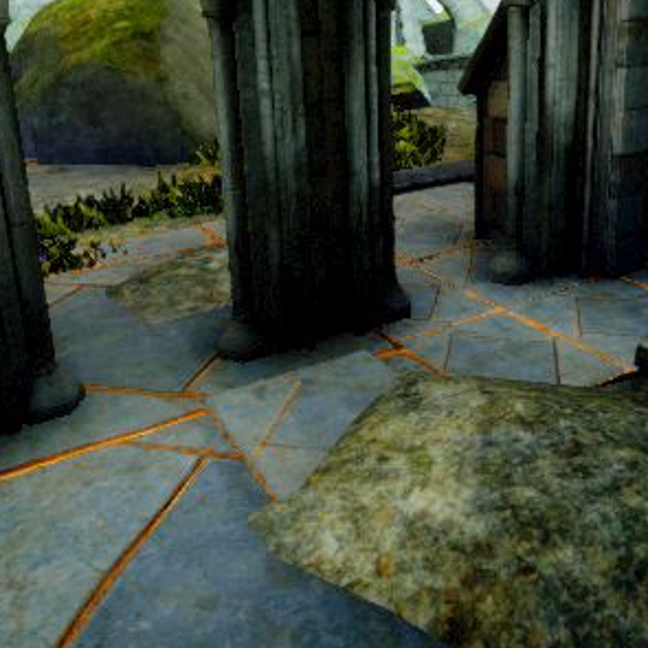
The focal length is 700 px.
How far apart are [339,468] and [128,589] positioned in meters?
0.97

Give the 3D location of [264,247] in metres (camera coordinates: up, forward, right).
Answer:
(0.49, 4.25, -0.35)

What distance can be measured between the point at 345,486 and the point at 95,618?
104cm

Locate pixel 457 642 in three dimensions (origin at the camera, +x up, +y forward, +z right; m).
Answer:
(-1.01, 2.51, 0.44)

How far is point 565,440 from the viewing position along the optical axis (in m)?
3.00

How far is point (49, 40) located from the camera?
1346 cm

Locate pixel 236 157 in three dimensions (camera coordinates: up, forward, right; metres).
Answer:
(0.97, 3.94, -0.50)

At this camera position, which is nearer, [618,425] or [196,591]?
[196,591]

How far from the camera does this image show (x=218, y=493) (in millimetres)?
3285

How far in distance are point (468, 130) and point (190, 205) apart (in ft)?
17.2

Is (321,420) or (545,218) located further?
(545,218)

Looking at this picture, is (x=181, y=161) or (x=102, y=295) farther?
(x=181, y=161)

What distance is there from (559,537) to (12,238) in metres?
2.82

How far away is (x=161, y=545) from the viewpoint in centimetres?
302

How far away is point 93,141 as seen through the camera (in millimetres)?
12319

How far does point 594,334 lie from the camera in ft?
14.7

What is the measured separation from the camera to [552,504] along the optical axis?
8.93ft

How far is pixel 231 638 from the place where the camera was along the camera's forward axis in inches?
103

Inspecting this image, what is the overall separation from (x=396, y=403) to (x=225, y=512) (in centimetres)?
105

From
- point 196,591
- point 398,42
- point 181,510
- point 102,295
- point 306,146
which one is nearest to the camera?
point 196,591

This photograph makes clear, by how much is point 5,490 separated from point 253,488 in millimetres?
1117

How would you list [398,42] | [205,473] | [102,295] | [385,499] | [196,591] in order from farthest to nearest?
[398,42] → [102,295] → [205,473] → [385,499] → [196,591]

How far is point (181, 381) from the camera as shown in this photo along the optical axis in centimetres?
421
